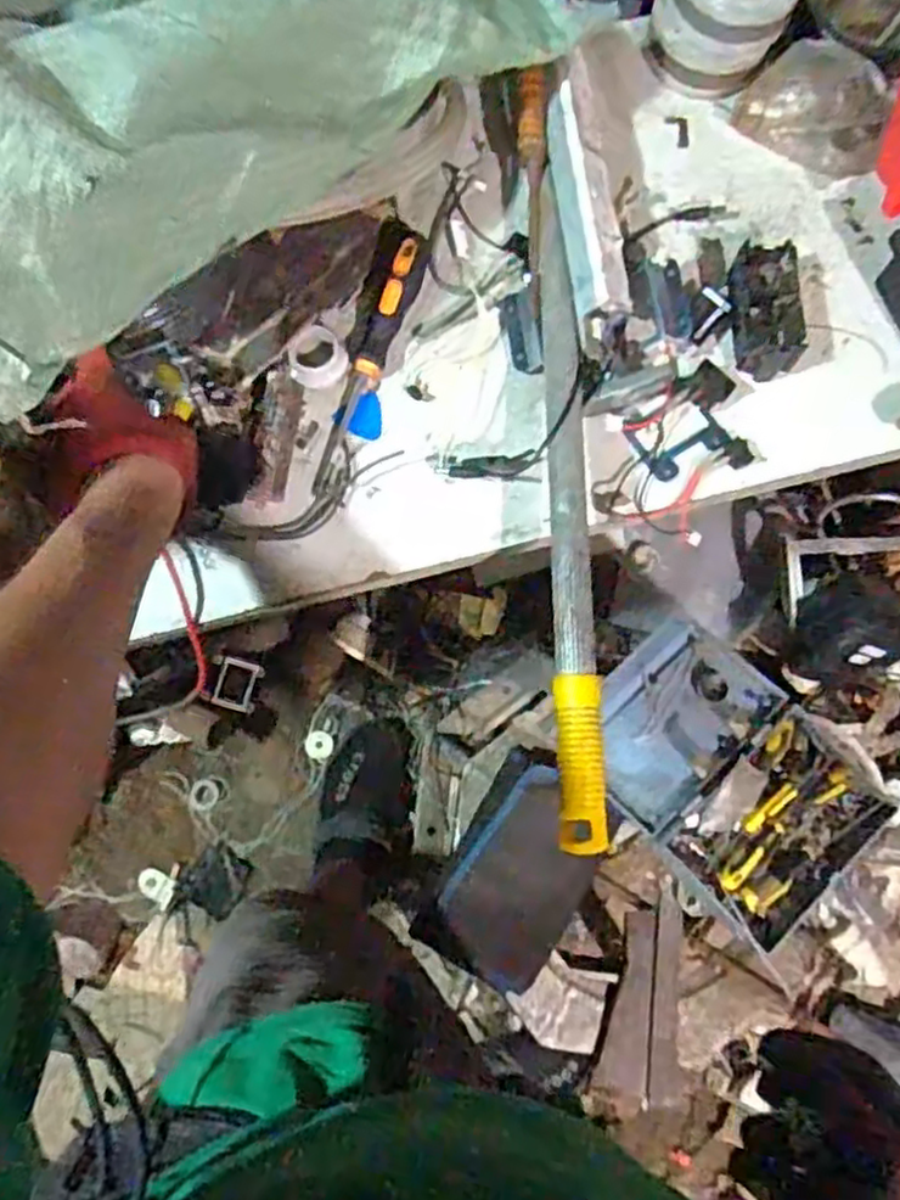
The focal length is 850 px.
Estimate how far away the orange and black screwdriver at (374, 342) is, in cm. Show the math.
Opposite edges: (402, 221), (319, 495)
True span parallel to the image plane ≈ 20.9 cm
Span in pixels = √((402 - 319)² + (495 - 221)²) = 286 px
Distance = focal length × true span / span in pixels = 850 × 20.9 / 286 = 62.1 cm
